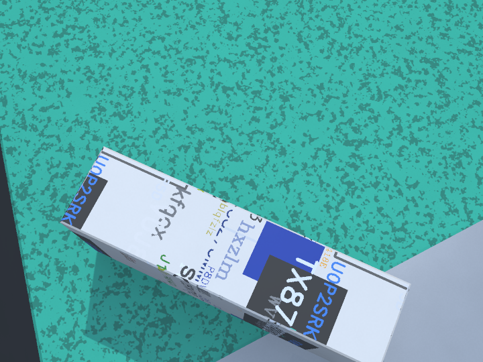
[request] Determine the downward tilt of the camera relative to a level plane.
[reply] 72 degrees
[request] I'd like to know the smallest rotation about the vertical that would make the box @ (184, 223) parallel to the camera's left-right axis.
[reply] 25 degrees
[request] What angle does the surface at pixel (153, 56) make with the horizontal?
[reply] 0 degrees
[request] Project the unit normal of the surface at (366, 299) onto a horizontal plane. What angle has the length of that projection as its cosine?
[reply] 90 degrees
